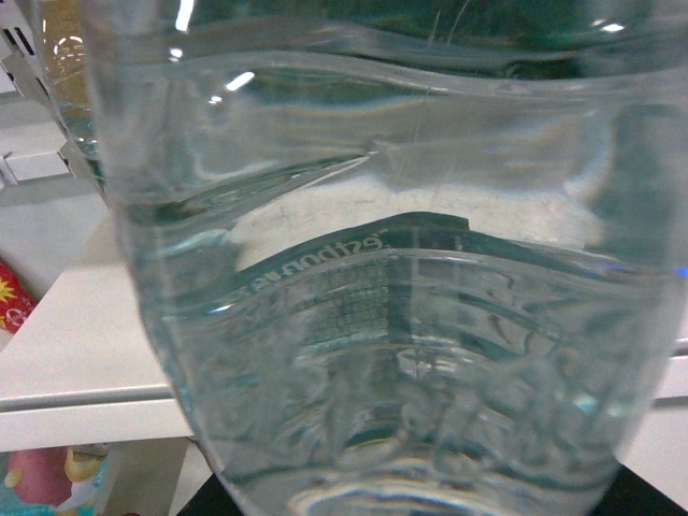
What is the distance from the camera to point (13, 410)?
274 mm

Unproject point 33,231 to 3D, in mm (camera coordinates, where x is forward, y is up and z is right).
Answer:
(604, 53, -452)

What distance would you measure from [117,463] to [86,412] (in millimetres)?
270

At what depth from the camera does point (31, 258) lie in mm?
636

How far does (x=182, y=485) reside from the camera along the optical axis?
1.699ft

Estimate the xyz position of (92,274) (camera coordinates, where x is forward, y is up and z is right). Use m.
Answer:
(0.366, -0.005, -0.223)

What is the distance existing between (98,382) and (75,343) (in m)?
0.050

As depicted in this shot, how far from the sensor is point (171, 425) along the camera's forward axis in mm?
265

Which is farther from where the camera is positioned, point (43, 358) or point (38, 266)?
point (38, 266)

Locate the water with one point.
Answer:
(366, 270)

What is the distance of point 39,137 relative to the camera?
0.506 m

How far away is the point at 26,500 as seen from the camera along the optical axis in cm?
43.0

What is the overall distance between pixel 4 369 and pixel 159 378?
12.2 centimetres

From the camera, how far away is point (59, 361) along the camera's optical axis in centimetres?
29.1

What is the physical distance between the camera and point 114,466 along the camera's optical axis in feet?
1.548

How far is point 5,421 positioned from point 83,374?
0.052 m
